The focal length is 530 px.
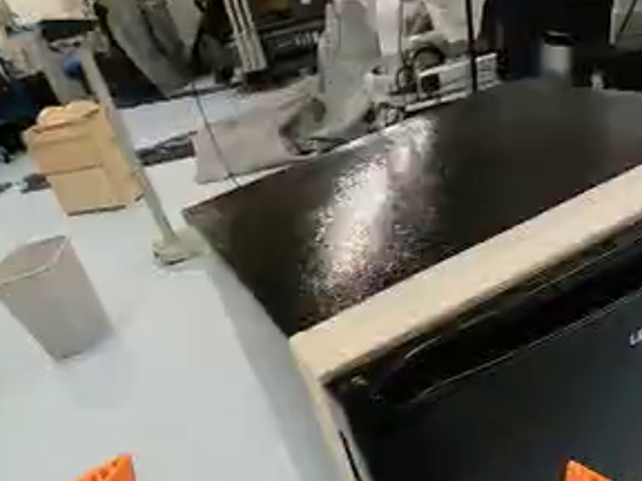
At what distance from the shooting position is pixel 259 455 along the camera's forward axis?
1313 millimetres

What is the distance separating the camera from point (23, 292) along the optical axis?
1888 mm

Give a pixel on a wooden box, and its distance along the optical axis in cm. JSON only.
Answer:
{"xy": [81, 156], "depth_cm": 334.1}

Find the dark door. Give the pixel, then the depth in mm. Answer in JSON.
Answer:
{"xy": [578, 388], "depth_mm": 338}

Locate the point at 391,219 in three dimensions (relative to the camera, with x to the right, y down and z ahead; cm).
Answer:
(5.9, -1.6, 45.6)

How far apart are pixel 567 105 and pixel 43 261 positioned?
1935 millimetres

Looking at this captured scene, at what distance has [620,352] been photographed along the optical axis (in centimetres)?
34.4

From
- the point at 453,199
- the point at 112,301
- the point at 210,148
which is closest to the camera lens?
the point at 453,199

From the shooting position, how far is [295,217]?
515mm

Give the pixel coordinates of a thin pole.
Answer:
(130,152)

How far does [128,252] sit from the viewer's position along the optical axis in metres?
2.89

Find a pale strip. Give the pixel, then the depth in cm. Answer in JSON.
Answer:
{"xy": [556, 243], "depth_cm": 35.4}

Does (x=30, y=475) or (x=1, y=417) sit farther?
(x=1, y=417)

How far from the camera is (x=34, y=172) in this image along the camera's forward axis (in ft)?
17.47

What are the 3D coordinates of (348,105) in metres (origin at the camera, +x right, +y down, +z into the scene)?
(0.168, -0.751, 3.308)

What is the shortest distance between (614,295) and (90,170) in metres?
3.45

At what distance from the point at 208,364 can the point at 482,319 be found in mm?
1566

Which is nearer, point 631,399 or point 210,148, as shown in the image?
point 631,399

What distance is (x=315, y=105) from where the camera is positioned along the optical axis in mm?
3962

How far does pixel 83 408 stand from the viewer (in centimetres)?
171.9

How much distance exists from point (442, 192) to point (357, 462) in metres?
0.26
